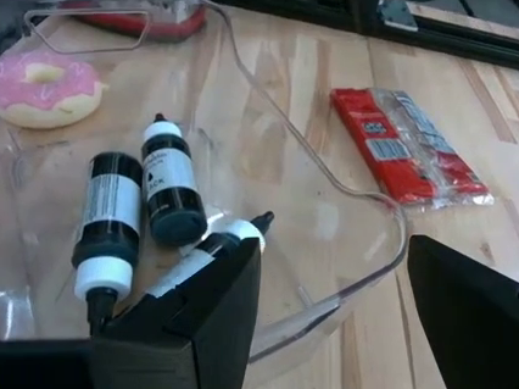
Input: Quick one, camera's view: which side of the donut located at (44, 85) is farther from the gripper, left or right?
Output: left
Input: Seen from the camera, does reaching the dark white-capped squeeze bottle located at (174, 201) from its right put the hand between the donut and the dark white-capped squeeze bottle located at (174, 201)?
Output: no
Input: Is the dark white-capped squeeze bottle located at (174, 201)'s pixel x-coordinate greater than half the image width?
Output: no
Input: Reading the image line by line, starting at the top like a page of text, which of the donut or the dark white-capped squeeze bottle located at (174, 201) comes earlier?
Output: the donut
